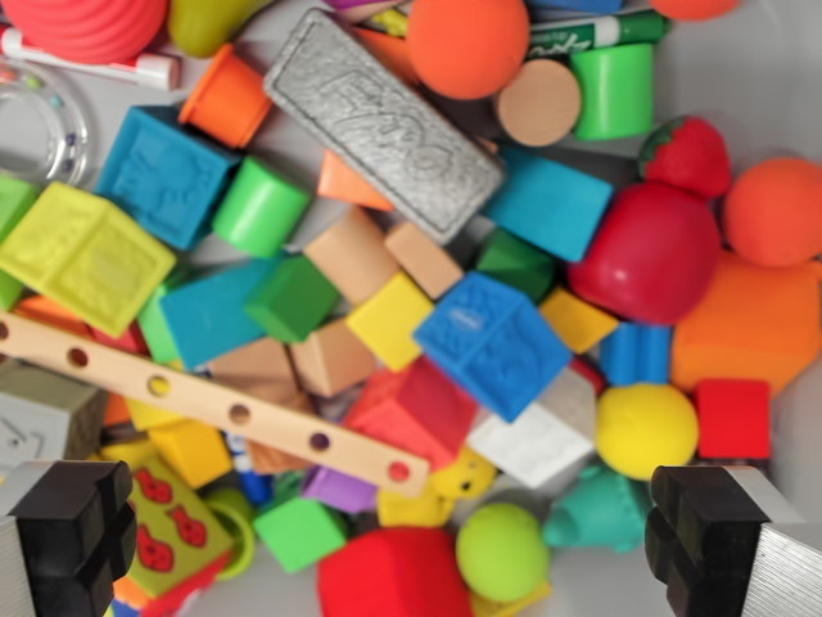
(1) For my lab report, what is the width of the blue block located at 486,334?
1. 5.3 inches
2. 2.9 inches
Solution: 2. 2.9 inches
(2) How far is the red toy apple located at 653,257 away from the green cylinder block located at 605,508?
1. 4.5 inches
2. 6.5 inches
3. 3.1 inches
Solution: 2. 6.5 inches
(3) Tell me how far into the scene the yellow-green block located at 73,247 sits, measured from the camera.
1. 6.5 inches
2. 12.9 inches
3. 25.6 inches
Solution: 2. 12.9 inches
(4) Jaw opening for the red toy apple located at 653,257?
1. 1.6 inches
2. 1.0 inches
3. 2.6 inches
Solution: 3. 2.6 inches
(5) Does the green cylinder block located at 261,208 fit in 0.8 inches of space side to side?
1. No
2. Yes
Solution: 1. No
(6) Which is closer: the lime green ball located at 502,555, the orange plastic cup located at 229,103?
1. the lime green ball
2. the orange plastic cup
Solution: 2. the orange plastic cup
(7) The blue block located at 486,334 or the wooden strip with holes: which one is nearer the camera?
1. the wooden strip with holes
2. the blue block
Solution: 2. the blue block
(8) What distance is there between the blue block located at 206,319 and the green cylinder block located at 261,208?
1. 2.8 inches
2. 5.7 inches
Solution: 1. 2.8 inches
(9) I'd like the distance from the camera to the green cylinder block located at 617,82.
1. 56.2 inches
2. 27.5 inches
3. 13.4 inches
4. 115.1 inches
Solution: 3. 13.4 inches
